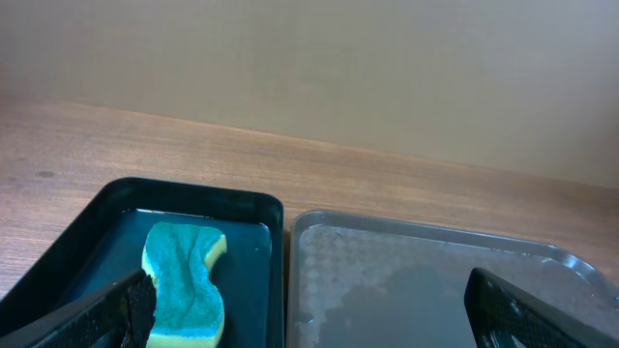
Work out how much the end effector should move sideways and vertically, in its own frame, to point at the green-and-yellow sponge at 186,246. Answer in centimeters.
left: 10.9 / down: 10.7
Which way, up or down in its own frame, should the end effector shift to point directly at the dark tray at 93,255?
down
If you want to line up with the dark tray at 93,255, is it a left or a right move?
left
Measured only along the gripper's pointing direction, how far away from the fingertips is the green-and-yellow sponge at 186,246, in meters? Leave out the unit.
0.149
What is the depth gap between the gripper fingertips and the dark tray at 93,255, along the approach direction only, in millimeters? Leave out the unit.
153
